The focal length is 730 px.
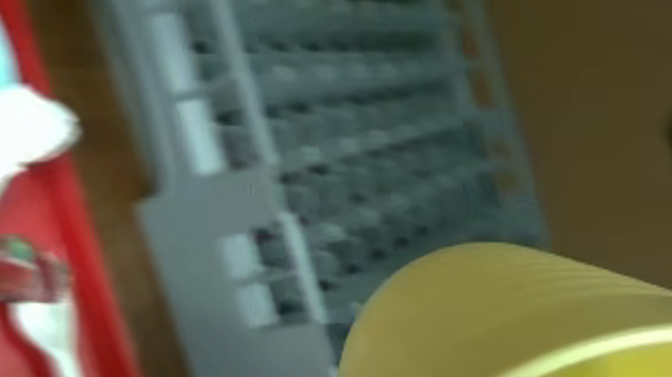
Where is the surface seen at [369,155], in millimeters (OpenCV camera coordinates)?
(30, -28, 663)

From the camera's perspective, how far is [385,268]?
24.89 inches

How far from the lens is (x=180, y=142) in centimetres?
43.3

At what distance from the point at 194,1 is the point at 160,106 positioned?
0.064 meters

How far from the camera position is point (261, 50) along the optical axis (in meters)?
0.507

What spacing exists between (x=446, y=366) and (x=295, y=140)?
50.0cm

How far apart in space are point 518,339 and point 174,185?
38.4 centimetres

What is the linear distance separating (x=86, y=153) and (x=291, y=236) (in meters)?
0.134

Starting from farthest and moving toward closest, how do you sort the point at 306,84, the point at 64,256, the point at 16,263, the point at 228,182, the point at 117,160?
the point at 306,84 > the point at 117,160 > the point at 228,182 > the point at 64,256 > the point at 16,263

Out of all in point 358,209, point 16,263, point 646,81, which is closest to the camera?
point 16,263

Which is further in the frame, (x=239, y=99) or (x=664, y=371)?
(x=239, y=99)

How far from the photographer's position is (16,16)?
0.396 metres

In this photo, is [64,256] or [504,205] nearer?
[64,256]

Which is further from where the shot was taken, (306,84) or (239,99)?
(306,84)

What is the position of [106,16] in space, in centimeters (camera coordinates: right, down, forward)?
(-14.2, -10.5, 45.5)

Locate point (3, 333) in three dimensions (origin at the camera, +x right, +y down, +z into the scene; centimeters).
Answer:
(-16.5, 7.2, 35.3)

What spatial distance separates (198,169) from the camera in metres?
0.430

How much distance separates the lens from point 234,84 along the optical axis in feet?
1.357

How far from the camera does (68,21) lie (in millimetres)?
447

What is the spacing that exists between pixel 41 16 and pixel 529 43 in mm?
593

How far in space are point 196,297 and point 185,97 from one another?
0.397 feet

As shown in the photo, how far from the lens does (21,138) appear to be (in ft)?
1.103

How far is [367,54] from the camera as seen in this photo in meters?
0.642
